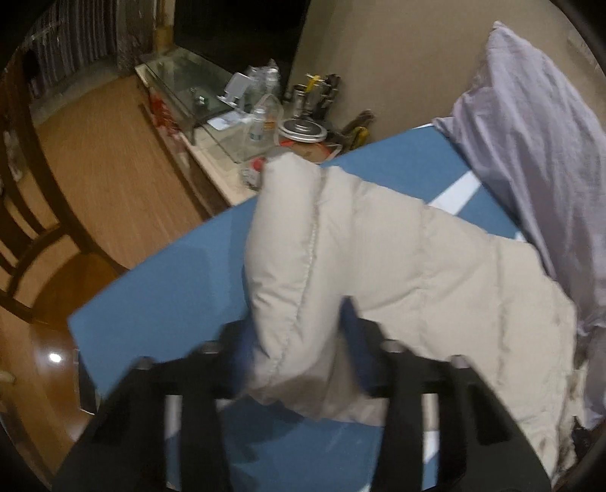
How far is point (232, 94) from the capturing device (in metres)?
0.523

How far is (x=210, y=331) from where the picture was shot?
118mm

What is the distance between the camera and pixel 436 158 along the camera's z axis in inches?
10.48

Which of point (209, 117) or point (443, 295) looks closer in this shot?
point (443, 295)

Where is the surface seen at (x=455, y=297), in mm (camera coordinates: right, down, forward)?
(109, 35, 138)

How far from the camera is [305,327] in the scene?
0.315 feet

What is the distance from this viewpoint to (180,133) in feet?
2.475

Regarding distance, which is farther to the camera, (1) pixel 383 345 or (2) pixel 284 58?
(2) pixel 284 58

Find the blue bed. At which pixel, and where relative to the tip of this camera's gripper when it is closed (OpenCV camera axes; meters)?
(159, 288), offset (-0.086, -0.011, -0.010)

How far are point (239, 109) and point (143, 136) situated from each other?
1.104m

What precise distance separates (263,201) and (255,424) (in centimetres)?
12.3

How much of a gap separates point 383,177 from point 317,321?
6.60 inches

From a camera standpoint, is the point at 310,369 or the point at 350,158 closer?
the point at 310,369

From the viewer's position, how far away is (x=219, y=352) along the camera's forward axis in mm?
73

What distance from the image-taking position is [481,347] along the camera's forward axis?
0.402ft

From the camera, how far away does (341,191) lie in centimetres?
13.7

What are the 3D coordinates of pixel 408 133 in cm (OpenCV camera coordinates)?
(15.1, -16.3, 27.8)

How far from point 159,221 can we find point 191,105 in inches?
22.75
